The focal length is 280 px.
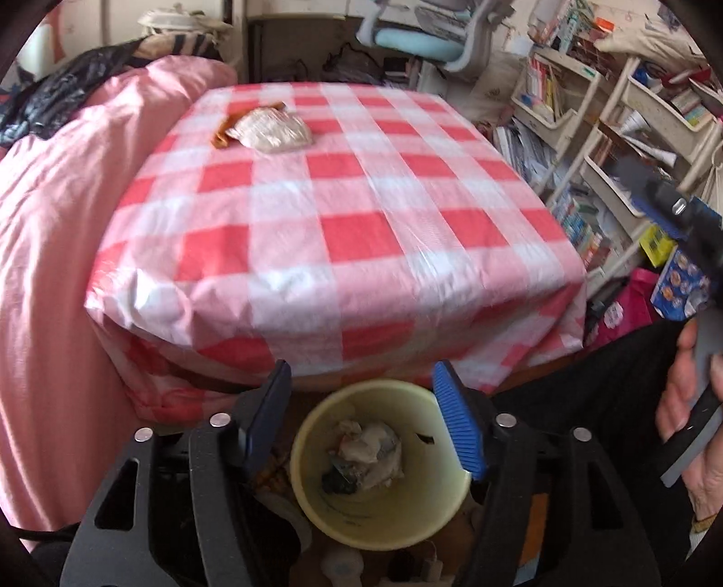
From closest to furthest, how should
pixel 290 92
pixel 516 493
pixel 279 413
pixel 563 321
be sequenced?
pixel 516 493
pixel 279 413
pixel 563 321
pixel 290 92

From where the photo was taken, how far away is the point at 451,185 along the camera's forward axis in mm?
281

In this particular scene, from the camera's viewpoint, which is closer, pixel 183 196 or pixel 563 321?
pixel 183 196

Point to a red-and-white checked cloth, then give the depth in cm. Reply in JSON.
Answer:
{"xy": [362, 235], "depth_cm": 21.6}

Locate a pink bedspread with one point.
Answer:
(49,253)

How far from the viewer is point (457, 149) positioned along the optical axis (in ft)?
1.120

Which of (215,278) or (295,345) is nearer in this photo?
(215,278)

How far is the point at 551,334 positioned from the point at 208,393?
17.08 inches

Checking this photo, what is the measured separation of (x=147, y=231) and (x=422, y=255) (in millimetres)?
233

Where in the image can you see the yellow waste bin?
(312, 489)

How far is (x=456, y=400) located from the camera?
0.089 m

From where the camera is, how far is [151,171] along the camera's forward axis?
233mm

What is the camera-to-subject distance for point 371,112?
376 millimetres

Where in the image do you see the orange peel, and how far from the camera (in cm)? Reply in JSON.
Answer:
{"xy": [220, 137], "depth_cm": 26.4}

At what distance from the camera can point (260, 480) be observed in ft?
1.233

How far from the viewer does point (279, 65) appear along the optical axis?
116.5 centimetres

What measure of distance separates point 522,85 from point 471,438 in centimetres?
114.6

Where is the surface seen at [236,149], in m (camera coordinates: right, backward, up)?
(-0.144, -0.271, 0.167)

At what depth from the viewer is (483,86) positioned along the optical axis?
757mm

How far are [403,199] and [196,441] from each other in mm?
247

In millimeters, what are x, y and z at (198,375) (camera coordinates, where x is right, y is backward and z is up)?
(-167, -245, -84)
